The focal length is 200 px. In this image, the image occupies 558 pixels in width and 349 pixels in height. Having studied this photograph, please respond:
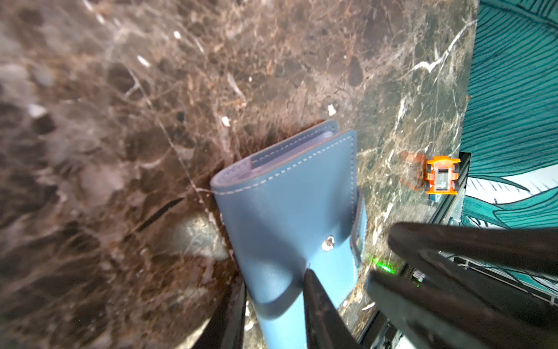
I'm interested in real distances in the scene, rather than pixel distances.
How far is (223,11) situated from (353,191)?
0.098 m

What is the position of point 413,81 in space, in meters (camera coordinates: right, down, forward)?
(0.127, -0.073, 0.176)

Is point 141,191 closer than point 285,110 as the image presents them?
Yes

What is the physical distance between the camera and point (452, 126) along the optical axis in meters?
0.282

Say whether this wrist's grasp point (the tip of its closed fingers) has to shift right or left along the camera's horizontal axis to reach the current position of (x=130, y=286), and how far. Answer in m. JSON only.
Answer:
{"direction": "left", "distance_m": 0.049}

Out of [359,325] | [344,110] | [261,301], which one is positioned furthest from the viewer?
[359,325]

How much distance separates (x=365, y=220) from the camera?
0.119 metres

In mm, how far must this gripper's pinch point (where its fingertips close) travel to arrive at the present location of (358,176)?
96

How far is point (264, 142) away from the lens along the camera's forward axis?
91 millimetres

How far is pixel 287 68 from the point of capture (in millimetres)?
91

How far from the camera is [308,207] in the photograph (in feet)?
0.286

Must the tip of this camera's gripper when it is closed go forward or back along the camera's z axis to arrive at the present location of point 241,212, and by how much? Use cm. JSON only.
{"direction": "back", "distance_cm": 2.5}

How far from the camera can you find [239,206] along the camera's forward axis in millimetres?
68

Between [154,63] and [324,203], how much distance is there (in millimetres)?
84

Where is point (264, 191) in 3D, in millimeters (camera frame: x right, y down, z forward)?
(-3, 8, 69)

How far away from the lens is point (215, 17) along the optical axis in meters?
0.069

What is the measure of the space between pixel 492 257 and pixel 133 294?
0.412ft

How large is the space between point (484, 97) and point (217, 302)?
507 millimetres

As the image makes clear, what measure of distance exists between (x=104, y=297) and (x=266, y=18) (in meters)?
0.112

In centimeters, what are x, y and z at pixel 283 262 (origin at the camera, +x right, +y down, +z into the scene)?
(0.4, 3.8, 8.4)

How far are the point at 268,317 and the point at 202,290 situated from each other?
32 millimetres

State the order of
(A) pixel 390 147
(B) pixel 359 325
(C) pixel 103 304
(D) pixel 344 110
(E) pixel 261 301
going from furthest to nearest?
(B) pixel 359 325 → (A) pixel 390 147 → (D) pixel 344 110 → (E) pixel 261 301 → (C) pixel 103 304

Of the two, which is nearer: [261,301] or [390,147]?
[261,301]

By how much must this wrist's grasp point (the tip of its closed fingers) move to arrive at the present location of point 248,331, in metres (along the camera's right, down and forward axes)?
(-0.013, 0.033, 0.013)

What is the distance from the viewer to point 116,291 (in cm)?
6.6

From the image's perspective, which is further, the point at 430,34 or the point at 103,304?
the point at 430,34

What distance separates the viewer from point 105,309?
6.5cm
